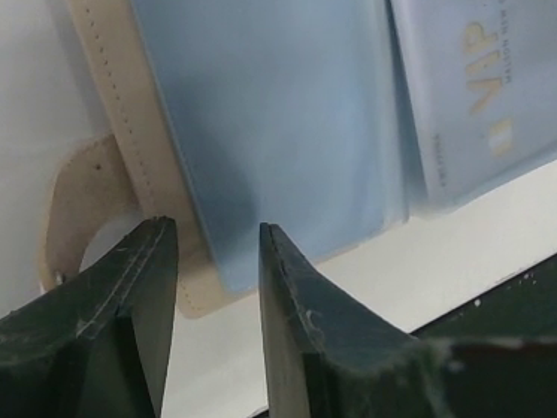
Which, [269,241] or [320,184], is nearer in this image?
[269,241]

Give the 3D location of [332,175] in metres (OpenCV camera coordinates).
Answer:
(0.015, -0.010, 0.165)

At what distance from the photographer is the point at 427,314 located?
22.9 cm

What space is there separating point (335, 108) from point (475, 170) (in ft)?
0.184

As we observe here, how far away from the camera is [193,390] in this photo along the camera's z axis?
7.59 inches

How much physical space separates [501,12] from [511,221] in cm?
8.9

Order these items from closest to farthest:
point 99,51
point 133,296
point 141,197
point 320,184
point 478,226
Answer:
point 133,296
point 99,51
point 141,197
point 320,184
point 478,226

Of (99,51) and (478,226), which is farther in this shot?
(478,226)

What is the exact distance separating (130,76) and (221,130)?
1.05 inches

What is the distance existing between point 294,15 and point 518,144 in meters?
0.089

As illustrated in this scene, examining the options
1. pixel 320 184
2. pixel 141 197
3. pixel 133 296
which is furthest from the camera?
pixel 320 184

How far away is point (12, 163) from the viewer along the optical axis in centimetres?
12.9

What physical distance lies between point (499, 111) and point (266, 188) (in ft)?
0.244

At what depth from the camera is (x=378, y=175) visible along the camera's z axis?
6.77 inches

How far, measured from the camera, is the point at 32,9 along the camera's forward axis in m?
0.115

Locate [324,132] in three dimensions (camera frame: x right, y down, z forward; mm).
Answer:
(12, -21, 157)

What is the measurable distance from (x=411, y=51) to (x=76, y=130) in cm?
8.7

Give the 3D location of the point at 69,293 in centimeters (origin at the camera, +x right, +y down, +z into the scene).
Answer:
(-3.4, 1.4, 9.2)

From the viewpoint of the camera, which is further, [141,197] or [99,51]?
[141,197]

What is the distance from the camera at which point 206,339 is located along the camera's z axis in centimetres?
18.4

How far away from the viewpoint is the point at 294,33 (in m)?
0.139

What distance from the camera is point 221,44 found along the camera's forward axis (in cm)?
13.3

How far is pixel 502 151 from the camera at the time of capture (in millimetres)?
184
